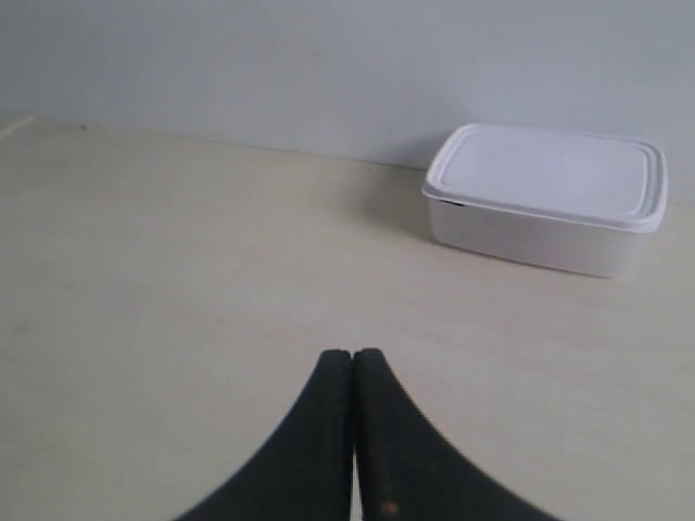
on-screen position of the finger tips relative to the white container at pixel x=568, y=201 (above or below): Below.
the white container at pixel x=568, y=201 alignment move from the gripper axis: Right by 0.175m; down by 0.044m.
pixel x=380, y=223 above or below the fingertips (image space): Above.
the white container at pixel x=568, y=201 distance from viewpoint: 0.419m.
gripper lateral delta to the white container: Right by 0.175m.
